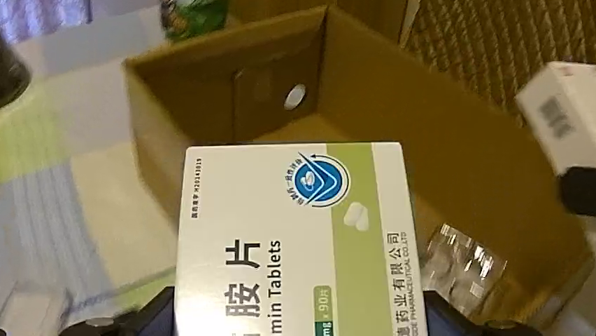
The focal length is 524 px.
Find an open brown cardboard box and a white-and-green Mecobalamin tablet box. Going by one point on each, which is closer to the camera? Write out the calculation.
Open brown cardboard box: pixel (463, 139), depth ≈ 41.6 cm
White-and-green Mecobalamin tablet box: pixel (298, 293), depth ≈ 13.7 cm
Comparison: 13.7 < 41.6
Closer to the camera: white-and-green Mecobalamin tablet box
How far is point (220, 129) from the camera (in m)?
0.497
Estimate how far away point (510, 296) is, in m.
0.404
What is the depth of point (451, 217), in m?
0.461
